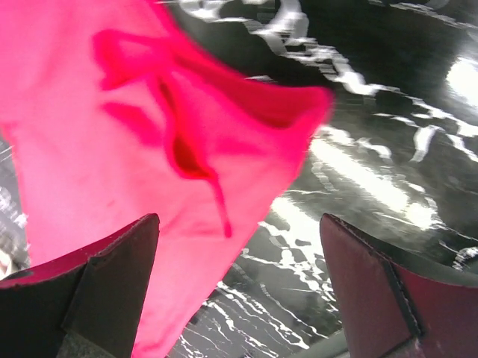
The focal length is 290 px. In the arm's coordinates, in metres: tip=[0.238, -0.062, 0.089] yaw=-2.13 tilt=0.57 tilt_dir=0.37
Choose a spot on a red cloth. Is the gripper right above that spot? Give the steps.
Red cloth: at (127, 126)
Spot straight below the gripper: (285, 162)
Gap right in the picture: about -0.152 m
Gap up in the picture: about 0.002 m
Picture right, in the arm's axes = (cos(yaw), sin(yaw)) = (cos(-2.13), sin(-2.13)) = (-0.531, -0.848)
Picture up, in the arm's axes = (-sin(yaw), cos(yaw)) = (0.848, -0.531)
Move = gap right * picture right + gap up * picture up = -0.152 * (-0.531, -0.848) + 0.002 * (0.848, -0.531) = (0.082, 0.128) m
Target = tip + move = (0.238, -0.062) + (0.082, 0.128) = (0.320, 0.066) m
Length of the move = sqrt(0.082^2 + 0.128^2) = 0.152 m
Lined up (within 0.02 m)? 0.152 >= 0.02, so no
